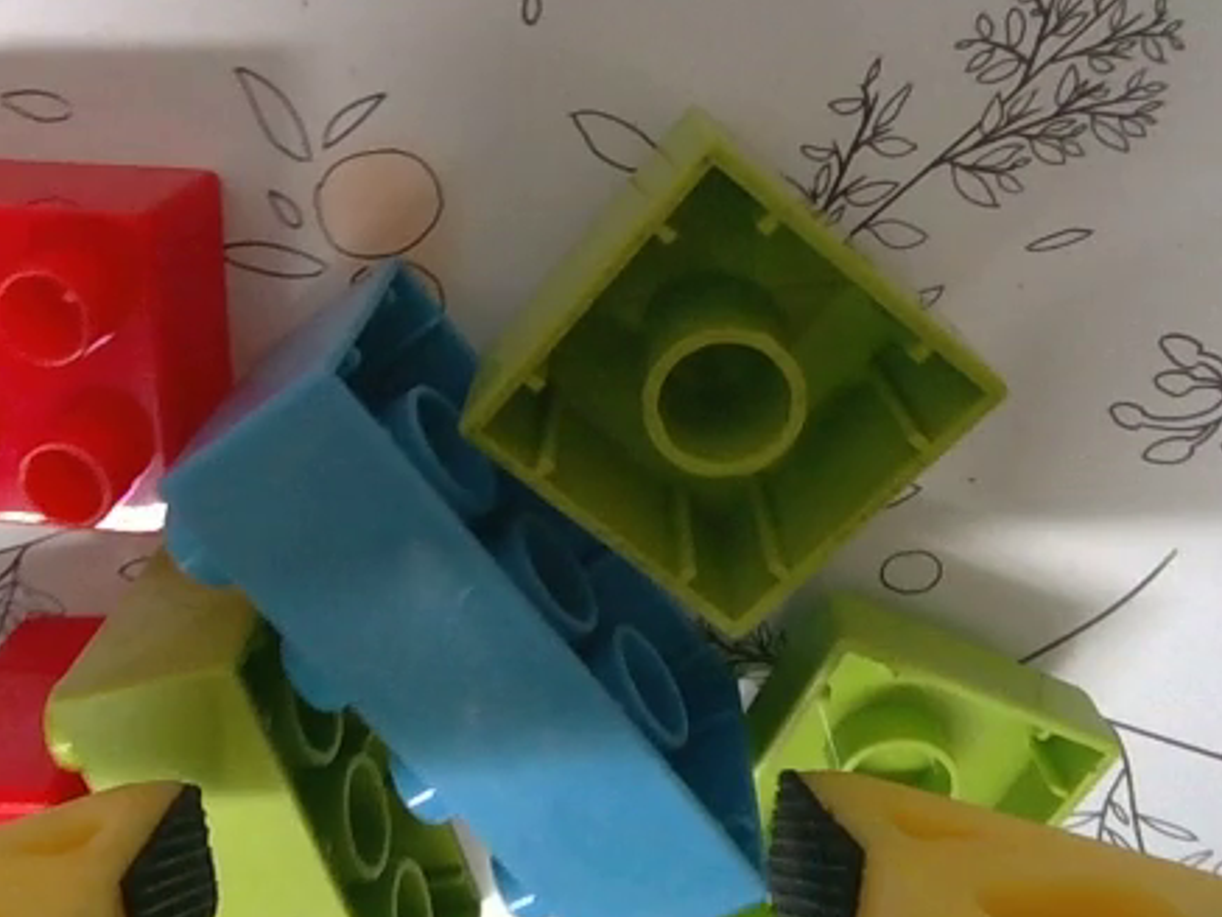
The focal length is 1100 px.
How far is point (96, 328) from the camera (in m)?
0.093
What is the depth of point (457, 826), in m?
0.139
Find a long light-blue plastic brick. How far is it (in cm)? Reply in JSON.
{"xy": [555, 711], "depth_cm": 9.1}
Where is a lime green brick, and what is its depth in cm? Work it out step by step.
Pixel: (714, 384)
Edge pixels: (605, 537), (849, 250)
Size in the image = sqrt((849 - 605)**2 + (537 - 250)**2) = 377 px
Actual size ~ 3.1 cm
Distance = focal length * actual size / size in the image = 1100 * 3.1 / 377 = 9.0 cm
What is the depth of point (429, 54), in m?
0.102
